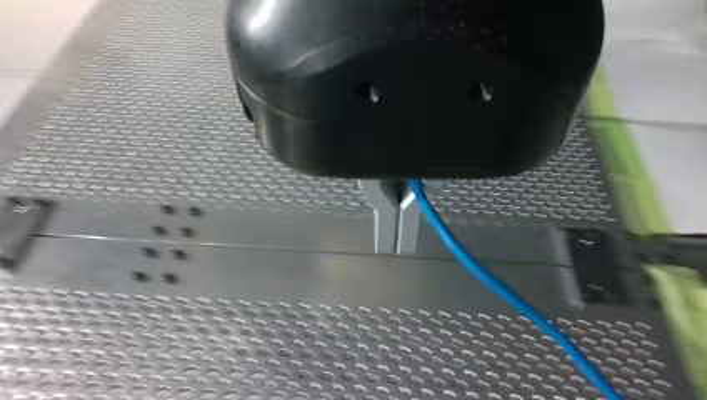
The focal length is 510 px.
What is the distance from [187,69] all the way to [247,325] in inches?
17.45

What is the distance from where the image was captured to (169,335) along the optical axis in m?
0.48

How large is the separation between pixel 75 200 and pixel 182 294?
188 mm

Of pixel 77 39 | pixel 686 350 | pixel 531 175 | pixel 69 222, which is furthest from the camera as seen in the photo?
pixel 77 39

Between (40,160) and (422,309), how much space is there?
0.49 m

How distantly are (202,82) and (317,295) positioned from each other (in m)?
0.40

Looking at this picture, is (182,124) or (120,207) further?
(182,124)

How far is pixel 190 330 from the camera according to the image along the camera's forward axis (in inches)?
18.86

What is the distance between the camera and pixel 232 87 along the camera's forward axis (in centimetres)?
72.8

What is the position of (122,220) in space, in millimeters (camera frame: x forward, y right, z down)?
(561, -261, 6)

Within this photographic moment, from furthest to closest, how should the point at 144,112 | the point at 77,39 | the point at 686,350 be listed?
the point at 77,39
the point at 144,112
the point at 686,350

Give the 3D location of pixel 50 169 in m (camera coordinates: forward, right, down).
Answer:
(0.607, -0.368, -0.056)

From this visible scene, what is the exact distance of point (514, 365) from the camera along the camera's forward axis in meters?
0.47

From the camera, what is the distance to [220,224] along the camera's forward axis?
56.4cm

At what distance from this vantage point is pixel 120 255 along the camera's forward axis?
53.0 centimetres

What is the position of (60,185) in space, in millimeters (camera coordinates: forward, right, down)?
(590, -346, -35)

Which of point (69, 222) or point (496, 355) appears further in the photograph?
point (69, 222)

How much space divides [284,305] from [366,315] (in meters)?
0.08

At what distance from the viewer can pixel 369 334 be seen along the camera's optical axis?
48.5cm

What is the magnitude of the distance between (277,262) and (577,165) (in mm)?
401

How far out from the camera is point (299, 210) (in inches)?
22.91

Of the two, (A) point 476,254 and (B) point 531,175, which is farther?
(B) point 531,175

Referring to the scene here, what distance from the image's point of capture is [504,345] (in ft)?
1.59
